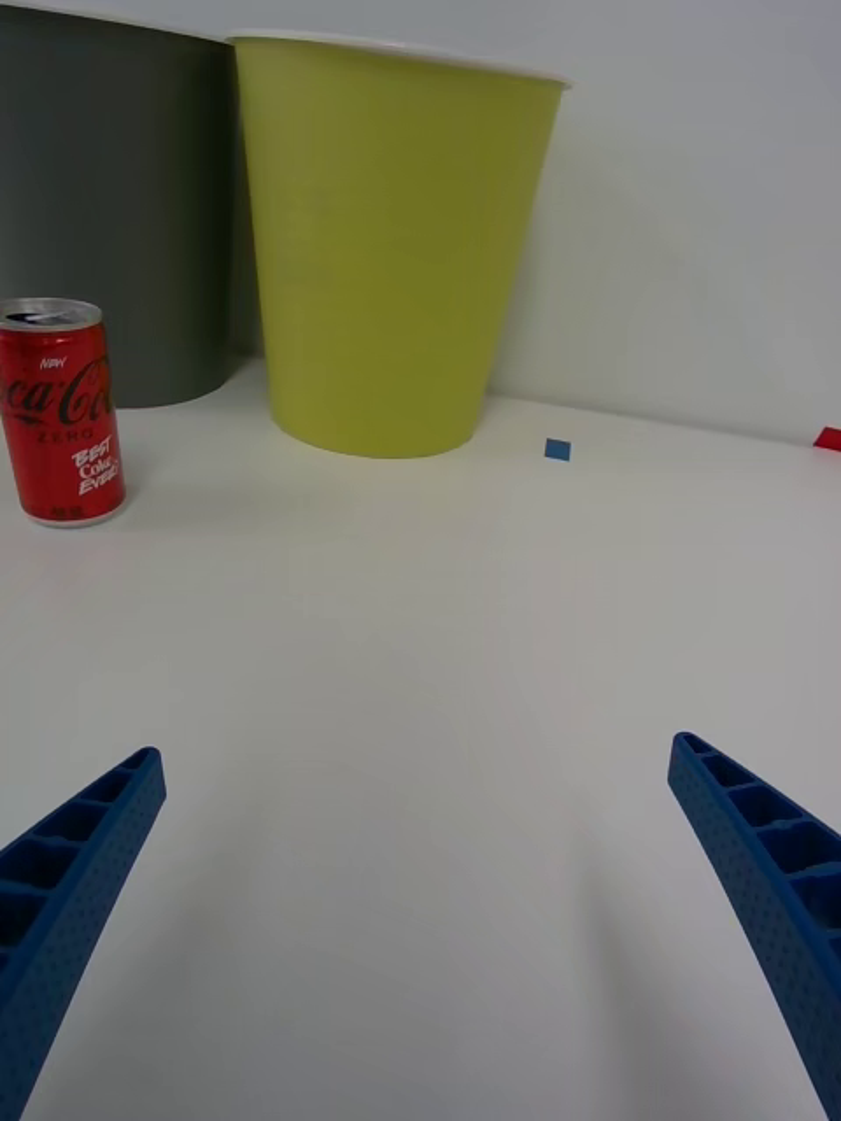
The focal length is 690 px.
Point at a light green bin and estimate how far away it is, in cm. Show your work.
Pixel: (393, 246)
Edges: (325, 448), (402, 47)
Size in pixels = sqrt((402 - 325)**2 + (448 - 47)**2) = 408 px
True size ~ 22.9 cm
Distance from the camera = focal length * true size / size in pixels = 690 * 22.9 / 408 = 38.7 cm
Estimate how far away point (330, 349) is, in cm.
43.2
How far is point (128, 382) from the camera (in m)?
0.487
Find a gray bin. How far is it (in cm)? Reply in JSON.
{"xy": [113, 211], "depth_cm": 42.0}
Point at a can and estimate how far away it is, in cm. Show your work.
Pixel: (58, 437)
Edges: (43, 299), (72, 523)
Size in pixels = sqrt((72 - 43)**2 + (523 - 299)**2) = 226 px
True size ~ 11.0 cm
Distance from the camera = focal length * true size / size in pixels = 690 * 11.0 / 226 = 33.6 cm
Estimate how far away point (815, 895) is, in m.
0.100
